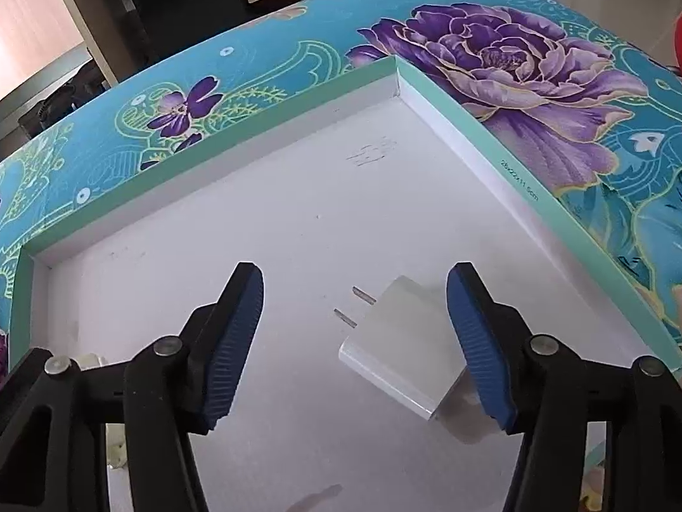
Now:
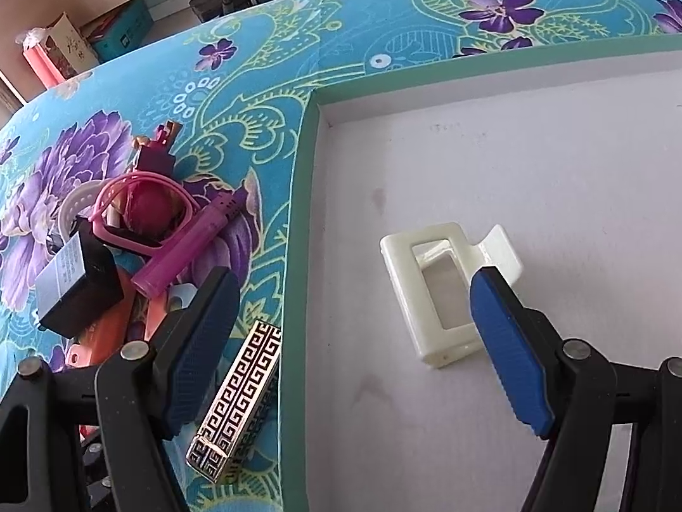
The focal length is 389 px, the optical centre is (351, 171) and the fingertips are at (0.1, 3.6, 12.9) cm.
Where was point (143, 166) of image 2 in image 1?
out of view
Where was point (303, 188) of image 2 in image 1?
[18, 338]
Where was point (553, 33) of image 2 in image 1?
[225, 118]
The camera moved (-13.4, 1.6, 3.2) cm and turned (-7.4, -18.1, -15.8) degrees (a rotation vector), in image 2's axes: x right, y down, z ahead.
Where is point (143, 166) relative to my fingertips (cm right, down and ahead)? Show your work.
Same point in image 1: out of view, so can't triangulate
Depth by eye: about 22.7 cm
Right of the camera: about -13.5 cm
Down from the camera: about -0.3 cm
Offset = (right, down, depth) - fingertips = (-13.5, -0.3, 22.7) - (0.1, 3.6, 12.9) = (-13.6, -3.9, 9.8) cm
Between the fingers? no
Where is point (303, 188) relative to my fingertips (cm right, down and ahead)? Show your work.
Same point in image 1: (18, 338)
Lens distortion: too large to triangulate
Depth by eye: about 19.1 cm
Right of the camera = (x - centre x) * depth / focal length = (303 - 351) * 19.1 / 389 = -2.4 cm
Down from the camera = (y - centre y) * depth / focal length = (188 - 171) * 19.1 / 389 = 0.8 cm
Offset = (right, down, depth) - fingertips = (-2.4, 0.8, 19.1) - (0.1, 3.6, 12.9) = (-2.5, -2.8, 6.2) cm
Between the fingers? no
